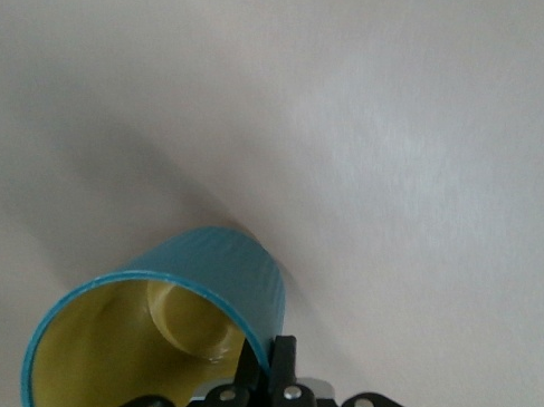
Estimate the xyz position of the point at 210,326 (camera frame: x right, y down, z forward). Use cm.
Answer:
(-3.1, 6.3, 22.4)

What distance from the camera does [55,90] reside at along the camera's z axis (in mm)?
235

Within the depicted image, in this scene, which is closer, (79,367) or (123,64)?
(79,367)

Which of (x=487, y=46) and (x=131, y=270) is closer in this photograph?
(x=131, y=270)

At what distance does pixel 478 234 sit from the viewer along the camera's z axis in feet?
0.777

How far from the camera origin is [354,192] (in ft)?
0.775

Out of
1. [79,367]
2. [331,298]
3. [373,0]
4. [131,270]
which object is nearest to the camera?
[131,270]

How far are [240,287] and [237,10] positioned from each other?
14.8 centimetres

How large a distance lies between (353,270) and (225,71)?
12.9cm

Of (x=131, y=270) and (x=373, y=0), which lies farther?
(x=373, y=0)

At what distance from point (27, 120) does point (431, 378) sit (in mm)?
270

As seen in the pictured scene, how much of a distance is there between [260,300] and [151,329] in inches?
3.14

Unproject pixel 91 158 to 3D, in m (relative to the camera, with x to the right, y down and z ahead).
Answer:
(-0.097, -0.024, 0.239)

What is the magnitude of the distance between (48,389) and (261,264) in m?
0.099

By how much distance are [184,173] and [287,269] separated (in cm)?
7.8

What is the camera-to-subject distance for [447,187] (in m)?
0.234

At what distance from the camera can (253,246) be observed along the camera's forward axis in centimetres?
22.5

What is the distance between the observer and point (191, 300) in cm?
22.3

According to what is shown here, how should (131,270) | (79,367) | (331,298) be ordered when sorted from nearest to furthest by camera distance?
(131,270) → (79,367) → (331,298)

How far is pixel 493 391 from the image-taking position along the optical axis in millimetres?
250

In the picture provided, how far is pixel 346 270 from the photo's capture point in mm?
243

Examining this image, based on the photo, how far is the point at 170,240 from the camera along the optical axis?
202 millimetres

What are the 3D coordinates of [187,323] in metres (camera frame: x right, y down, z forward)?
(-0.043, 0.061, 0.223)
